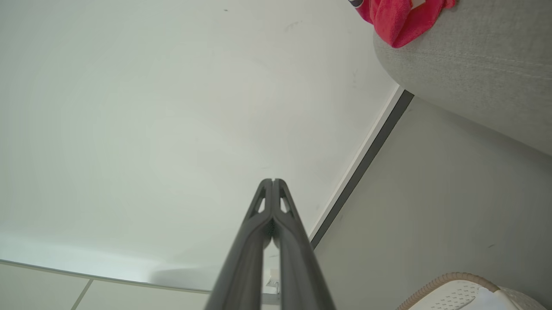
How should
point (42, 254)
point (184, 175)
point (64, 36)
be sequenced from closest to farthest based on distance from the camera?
point (64, 36), point (184, 175), point (42, 254)

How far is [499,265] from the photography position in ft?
1.21

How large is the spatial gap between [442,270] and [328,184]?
42.6 centimetres

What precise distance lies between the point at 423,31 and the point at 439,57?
36mm

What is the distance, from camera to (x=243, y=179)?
30.20 inches

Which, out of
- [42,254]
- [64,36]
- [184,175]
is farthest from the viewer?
[42,254]

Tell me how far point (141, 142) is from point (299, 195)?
1.886 feet

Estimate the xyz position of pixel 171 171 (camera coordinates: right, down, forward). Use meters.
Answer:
(-0.357, -0.005, 0.726)

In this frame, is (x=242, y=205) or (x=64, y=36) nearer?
(x=64, y=36)

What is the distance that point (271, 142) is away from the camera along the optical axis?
2.285ft

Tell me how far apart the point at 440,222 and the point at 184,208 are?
2.684 feet

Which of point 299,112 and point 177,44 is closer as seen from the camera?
point 177,44

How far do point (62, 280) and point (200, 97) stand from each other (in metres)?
0.76

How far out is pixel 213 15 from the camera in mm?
497

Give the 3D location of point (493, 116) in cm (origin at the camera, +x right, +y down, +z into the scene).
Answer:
(23.3, -6.0, 21.3)

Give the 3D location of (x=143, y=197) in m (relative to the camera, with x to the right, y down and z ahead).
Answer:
(-0.488, 0.093, 0.778)

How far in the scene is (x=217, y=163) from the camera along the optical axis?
0.72 meters

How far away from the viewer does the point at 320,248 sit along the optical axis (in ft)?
3.18

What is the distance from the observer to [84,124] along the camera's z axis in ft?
2.00

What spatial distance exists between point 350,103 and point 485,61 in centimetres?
48.4

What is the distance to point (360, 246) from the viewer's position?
73.4 cm

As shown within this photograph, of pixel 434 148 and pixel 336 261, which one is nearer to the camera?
pixel 434 148

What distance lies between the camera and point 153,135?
0.65 metres
